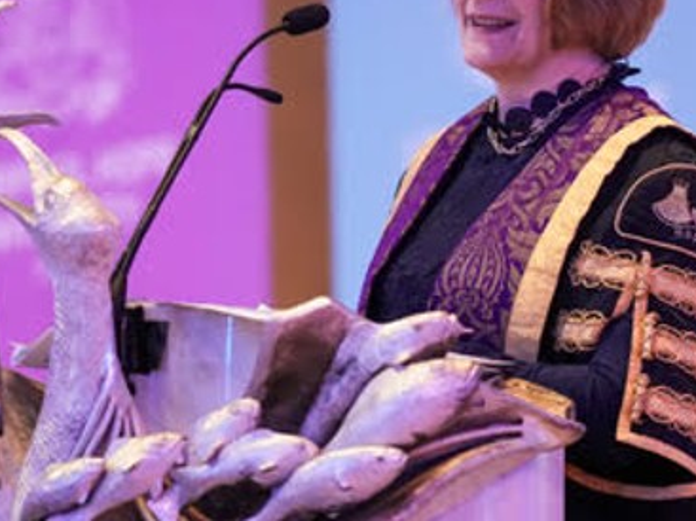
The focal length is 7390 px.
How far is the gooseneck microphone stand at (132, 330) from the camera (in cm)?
683.3
